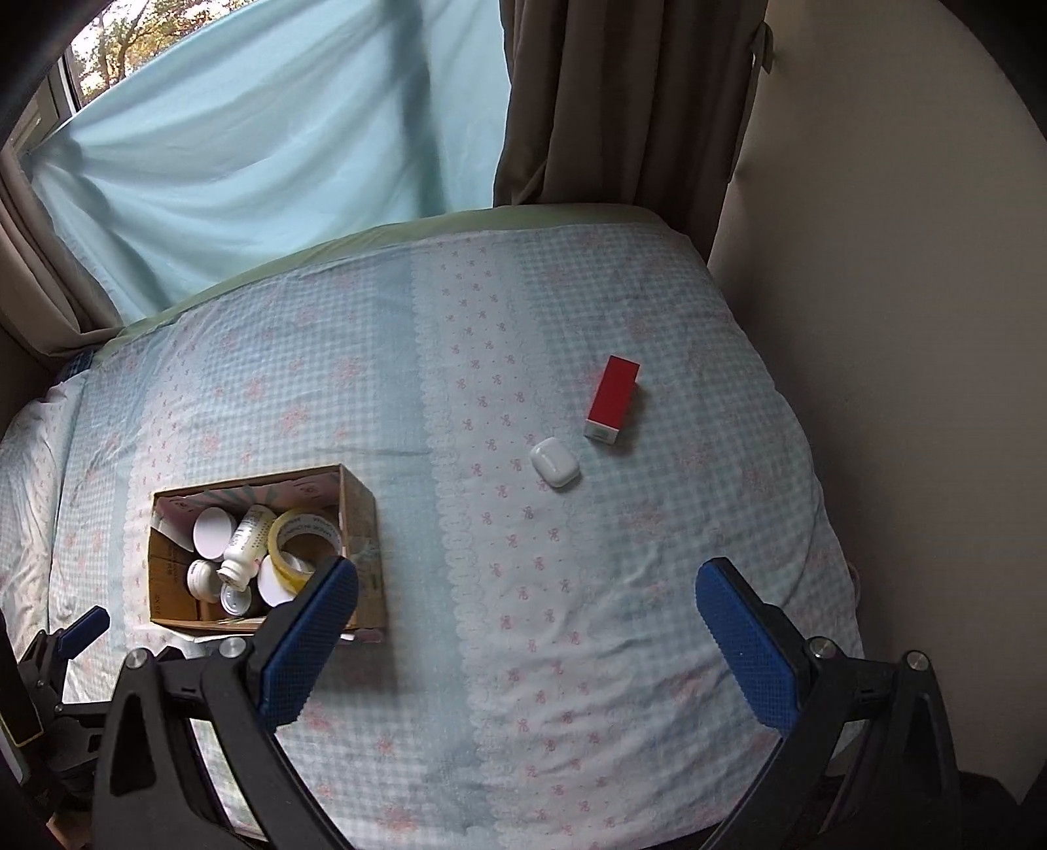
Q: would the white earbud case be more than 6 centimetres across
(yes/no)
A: No
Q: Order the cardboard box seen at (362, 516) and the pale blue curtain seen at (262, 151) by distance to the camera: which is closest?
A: The cardboard box
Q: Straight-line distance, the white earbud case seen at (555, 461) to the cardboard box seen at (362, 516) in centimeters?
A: 23.1 centimetres
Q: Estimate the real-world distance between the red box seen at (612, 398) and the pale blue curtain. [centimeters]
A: 95.0 centimetres
